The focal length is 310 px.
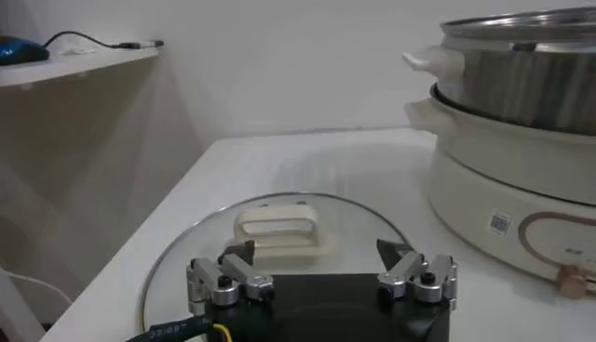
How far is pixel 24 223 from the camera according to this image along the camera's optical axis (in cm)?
89.2

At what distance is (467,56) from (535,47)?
0.060 meters

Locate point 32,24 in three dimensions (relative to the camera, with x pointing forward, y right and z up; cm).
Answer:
(64.5, -57.2, 31.8)

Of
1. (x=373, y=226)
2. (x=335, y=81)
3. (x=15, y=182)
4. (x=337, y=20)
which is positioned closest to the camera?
(x=373, y=226)

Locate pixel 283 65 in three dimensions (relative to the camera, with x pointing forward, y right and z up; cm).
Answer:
(64.0, -3.6, 22.7)

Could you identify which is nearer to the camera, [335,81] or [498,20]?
[498,20]

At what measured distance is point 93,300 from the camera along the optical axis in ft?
1.027

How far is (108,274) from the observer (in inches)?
13.65

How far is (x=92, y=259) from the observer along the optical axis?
3.084 feet

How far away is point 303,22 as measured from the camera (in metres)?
0.600

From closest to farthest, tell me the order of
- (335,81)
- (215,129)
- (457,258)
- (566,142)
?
(566,142) < (457,258) < (335,81) < (215,129)

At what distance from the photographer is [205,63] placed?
2.135 feet

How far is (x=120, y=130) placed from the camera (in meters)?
0.734

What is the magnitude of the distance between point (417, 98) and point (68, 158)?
0.865 metres

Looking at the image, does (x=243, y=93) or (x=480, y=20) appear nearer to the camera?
(x=480, y=20)

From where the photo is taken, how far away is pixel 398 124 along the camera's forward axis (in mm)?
674

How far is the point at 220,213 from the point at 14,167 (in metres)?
0.752

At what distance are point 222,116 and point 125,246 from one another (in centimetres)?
38.6

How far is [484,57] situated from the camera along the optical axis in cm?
25.2

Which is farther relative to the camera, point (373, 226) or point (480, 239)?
point (373, 226)

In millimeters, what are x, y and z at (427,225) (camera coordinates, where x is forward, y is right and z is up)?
(371, 155, -63)

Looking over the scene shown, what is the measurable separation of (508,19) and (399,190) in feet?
0.864

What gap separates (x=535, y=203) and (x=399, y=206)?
6.71 inches
